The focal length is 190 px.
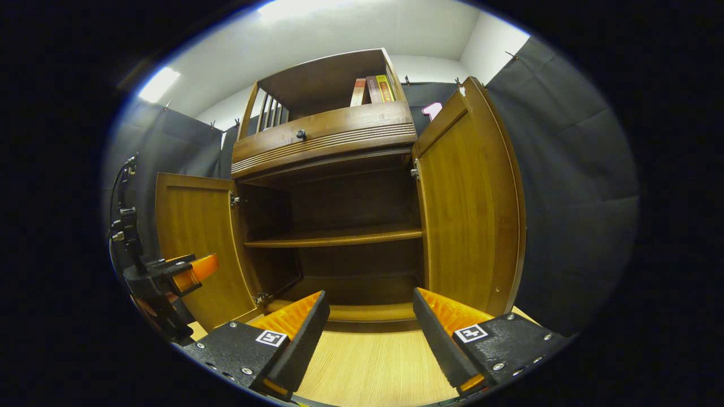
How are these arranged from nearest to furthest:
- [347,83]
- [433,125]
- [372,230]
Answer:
[433,125]
[372,230]
[347,83]

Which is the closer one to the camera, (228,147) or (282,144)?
(282,144)

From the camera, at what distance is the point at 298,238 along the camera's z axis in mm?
554

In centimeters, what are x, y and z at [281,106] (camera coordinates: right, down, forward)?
(-46.2, -65.2, 79.3)

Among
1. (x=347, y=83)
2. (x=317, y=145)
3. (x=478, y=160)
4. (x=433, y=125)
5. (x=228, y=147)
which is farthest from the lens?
(x=228, y=147)

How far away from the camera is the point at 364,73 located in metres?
0.634

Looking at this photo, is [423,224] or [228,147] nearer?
[423,224]

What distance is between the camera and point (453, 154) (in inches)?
8.37

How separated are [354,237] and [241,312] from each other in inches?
18.27

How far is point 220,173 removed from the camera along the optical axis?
3.605 ft

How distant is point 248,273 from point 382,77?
3.231 feet

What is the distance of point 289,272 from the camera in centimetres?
73.0

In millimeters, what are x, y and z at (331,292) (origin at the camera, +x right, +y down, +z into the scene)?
(-132, 395, 665)

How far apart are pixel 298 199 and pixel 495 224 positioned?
83.2 centimetres

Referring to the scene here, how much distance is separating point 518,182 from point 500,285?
11.4 centimetres

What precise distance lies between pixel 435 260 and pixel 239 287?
0.558 meters

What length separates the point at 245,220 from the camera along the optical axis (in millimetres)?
512

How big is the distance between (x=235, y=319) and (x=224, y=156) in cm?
138.7

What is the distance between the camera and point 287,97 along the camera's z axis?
2.415 ft

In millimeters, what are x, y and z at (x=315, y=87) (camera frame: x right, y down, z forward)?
(-247, -700, 703)

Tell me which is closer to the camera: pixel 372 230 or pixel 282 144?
pixel 282 144

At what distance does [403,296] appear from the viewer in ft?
1.911

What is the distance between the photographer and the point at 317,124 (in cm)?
44.1
